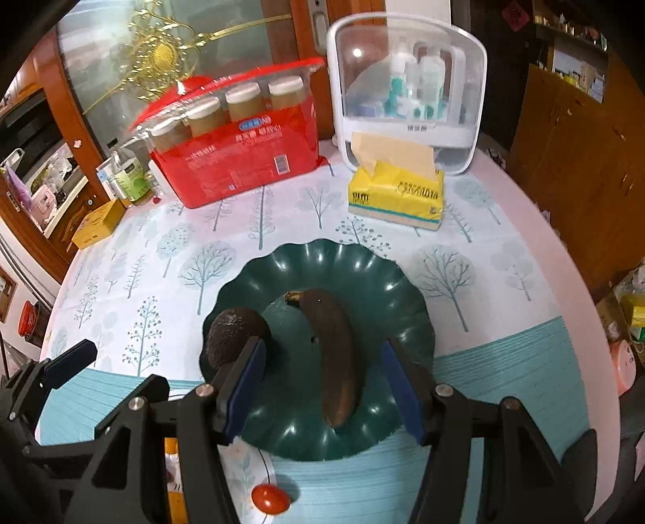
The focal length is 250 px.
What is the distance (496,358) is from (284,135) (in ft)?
1.406

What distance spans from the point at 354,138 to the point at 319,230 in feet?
0.492

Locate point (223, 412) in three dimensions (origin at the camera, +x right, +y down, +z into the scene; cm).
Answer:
(-3.3, 4.5, 6.8)

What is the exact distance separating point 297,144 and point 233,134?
109 millimetres

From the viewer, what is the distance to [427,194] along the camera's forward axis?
29.1 cm

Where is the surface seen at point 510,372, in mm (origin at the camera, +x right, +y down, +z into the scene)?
(206, 106, 199)

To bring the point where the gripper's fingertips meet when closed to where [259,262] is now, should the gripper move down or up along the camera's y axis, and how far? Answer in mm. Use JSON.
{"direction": "up", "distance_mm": 54}

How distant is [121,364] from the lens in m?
0.251

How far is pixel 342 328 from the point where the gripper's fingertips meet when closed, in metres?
0.092

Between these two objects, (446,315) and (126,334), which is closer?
(446,315)

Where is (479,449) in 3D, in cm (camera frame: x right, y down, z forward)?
(15.5, 17.1, 16.2)

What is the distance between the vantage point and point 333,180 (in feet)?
1.356

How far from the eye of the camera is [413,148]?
1.038 feet

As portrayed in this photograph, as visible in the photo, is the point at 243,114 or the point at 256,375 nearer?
the point at 256,375

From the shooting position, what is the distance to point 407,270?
290mm

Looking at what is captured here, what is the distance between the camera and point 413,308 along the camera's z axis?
23.6 cm

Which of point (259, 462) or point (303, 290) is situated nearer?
point (259, 462)

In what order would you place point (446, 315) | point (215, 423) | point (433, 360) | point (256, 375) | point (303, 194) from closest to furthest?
point (215, 423) → point (256, 375) → point (433, 360) → point (446, 315) → point (303, 194)

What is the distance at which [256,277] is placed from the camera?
28.6 cm

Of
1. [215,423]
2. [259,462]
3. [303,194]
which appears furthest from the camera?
[303,194]

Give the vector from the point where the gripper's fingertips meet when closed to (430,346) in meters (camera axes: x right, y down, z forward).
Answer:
(0.098, 0.028, 0.079)

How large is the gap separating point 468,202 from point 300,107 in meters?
0.315

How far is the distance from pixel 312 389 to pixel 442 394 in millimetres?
170

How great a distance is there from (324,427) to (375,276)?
0.168 m

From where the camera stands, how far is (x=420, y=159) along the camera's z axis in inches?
12.37

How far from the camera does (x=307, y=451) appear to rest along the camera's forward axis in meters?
0.174

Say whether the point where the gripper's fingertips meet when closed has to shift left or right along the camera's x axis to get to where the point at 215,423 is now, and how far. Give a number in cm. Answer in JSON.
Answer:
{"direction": "left", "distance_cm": 3.6}
